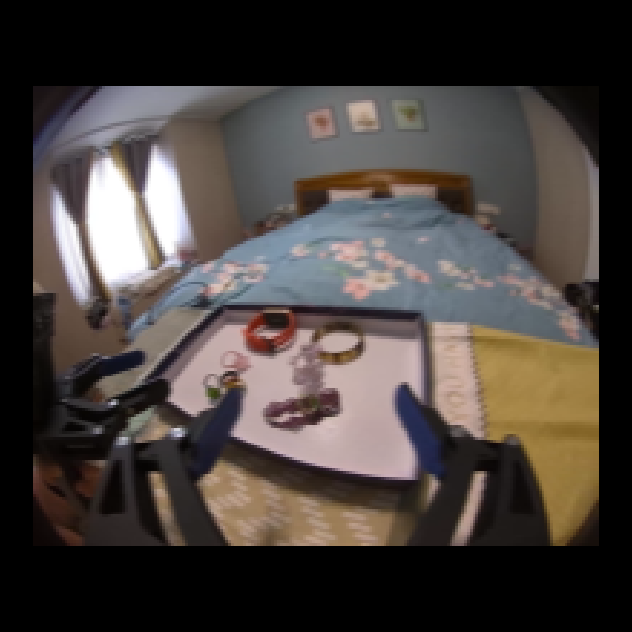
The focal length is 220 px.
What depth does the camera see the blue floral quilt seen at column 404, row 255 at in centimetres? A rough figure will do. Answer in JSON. {"result_cm": 72}
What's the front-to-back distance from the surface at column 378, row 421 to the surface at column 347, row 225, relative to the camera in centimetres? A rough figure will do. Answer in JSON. {"result_cm": 88}
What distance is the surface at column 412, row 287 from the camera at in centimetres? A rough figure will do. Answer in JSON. {"result_cm": 48}
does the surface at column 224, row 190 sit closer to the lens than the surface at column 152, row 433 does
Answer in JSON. {"result": false}
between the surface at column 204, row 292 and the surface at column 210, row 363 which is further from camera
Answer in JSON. {"result": "surface at column 204, row 292"}
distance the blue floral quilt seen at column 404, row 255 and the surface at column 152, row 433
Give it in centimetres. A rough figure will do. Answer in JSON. {"result_cm": 84}
